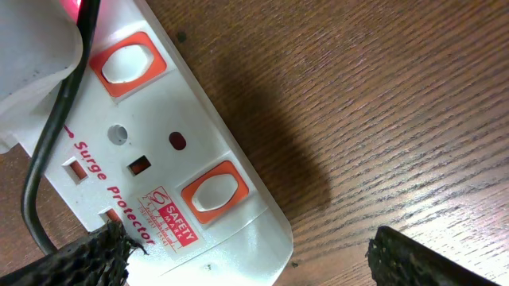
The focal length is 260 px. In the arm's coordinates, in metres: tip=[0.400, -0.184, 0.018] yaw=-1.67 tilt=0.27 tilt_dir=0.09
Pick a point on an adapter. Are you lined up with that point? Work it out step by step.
Adapter: at (32, 55)
Where the gripper would land: (252, 230)
Gap right in the image ≈ -0.058 m
Gap up in the image ≈ 0.063 m
Image right, in the arm's axes = (cos(yaw), sin(yaw)) = (cos(-1.67), sin(-1.67)) = (-0.099, -0.995)
Image up, in the arm's axes = (-sin(yaw), cos(yaw)) = (0.995, -0.099)
Move = gap right × image right + gap up × image up = -0.058 × (-0.099, -0.995) + 0.063 × (0.995, -0.099) = (0.068, 0.051) m
Goal = tip + move = (0.400, -0.184) + (0.068, 0.051) = (0.468, -0.133) m
Length of the move = √(0.068² + 0.051²) = 0.085 m
Lined up (within 0.02 m)? 0.085 ≥ 0.02, so no
